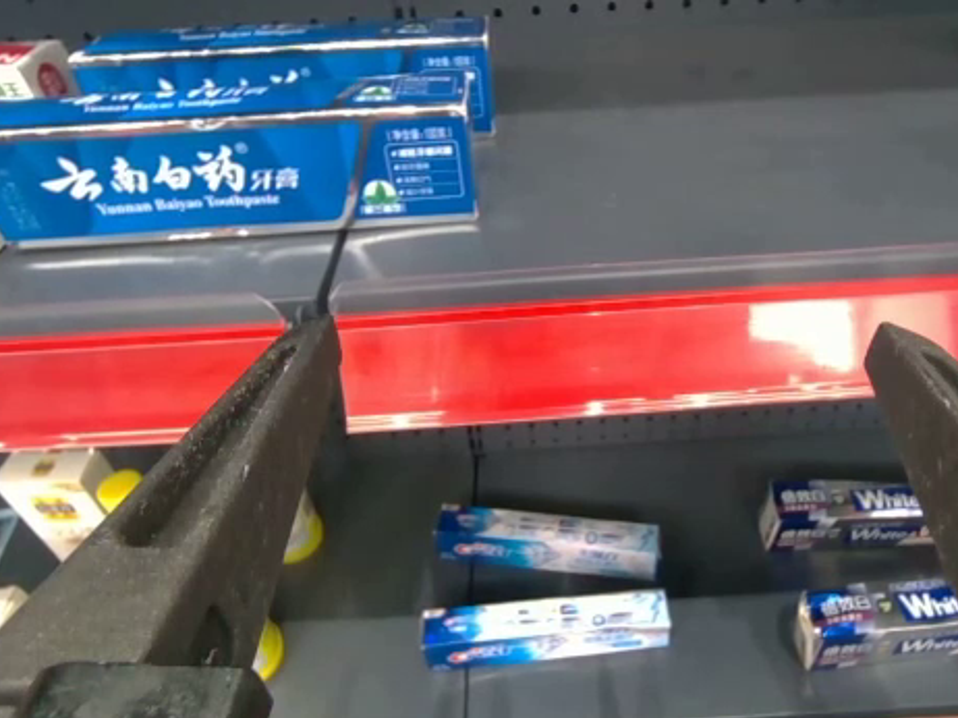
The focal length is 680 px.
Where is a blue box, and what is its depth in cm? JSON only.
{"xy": [262, 158], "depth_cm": 24.3}
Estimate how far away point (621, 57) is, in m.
0.397
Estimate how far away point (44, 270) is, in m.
0.250
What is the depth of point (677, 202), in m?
0.267
